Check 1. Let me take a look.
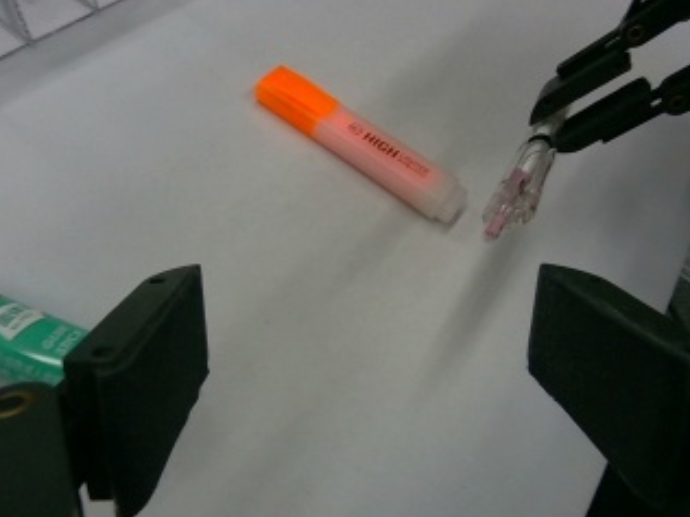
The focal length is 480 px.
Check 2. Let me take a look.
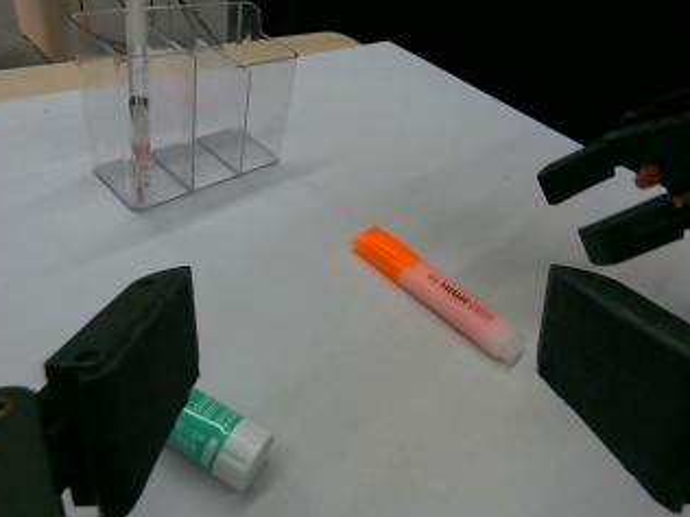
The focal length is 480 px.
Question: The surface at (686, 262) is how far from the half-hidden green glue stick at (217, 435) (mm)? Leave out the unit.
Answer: 410

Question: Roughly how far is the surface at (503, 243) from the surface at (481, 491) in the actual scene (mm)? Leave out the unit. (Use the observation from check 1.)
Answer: 118

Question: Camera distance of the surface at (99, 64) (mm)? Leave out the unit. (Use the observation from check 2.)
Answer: 254

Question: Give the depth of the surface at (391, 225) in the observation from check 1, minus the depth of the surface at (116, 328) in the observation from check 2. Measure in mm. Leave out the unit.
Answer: 163

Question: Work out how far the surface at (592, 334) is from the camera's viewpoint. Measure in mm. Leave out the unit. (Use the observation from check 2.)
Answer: 83

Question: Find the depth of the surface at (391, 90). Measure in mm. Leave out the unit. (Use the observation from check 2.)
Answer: 534

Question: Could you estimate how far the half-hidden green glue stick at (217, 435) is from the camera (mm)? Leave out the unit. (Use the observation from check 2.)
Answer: 186

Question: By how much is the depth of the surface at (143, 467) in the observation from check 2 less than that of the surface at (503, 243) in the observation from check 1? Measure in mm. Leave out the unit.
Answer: 171

